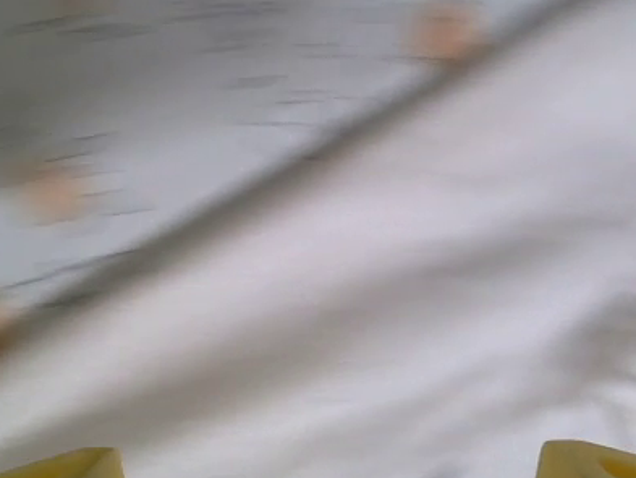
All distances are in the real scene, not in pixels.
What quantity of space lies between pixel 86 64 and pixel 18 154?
0.081 ft

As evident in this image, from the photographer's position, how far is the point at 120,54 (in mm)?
139

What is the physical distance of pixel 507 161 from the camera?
0.17 meters

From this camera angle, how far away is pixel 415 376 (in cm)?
18.1

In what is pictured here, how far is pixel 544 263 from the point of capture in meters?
0.19

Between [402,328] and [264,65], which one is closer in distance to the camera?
[264,65]

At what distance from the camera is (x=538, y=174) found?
0.18m

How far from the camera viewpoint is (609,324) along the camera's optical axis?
0.20m

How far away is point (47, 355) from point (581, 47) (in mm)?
162

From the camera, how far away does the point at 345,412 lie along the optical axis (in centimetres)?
17.6

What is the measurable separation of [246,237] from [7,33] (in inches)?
2.70

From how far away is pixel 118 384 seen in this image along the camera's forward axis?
0.506 feet

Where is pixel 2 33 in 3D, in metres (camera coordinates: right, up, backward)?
(-0.066, 0.043, -0.131)

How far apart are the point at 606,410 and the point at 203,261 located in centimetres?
14.5

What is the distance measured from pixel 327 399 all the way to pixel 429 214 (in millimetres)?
58

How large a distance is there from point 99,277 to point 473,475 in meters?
0.13

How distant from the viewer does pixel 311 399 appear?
0.564ft

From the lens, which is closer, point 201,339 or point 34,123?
point 34,123

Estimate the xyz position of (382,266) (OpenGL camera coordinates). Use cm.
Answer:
(1.7, -0.7, -17.0)

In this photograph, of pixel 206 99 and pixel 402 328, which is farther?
pixel 402 328

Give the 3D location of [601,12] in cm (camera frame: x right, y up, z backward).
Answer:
(7.9, 6.3, -17.5)
